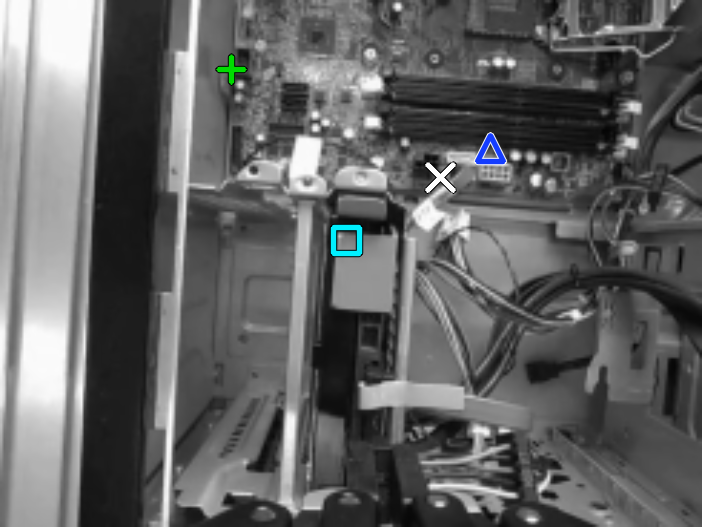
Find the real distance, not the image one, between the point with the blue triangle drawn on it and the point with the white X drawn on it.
1.4 in
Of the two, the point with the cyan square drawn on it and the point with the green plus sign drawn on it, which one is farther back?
the point with the green plus sign drawn on it
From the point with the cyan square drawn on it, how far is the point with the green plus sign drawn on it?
7.3 in
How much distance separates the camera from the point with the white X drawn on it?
12.5 in
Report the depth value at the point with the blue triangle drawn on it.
12.4 in
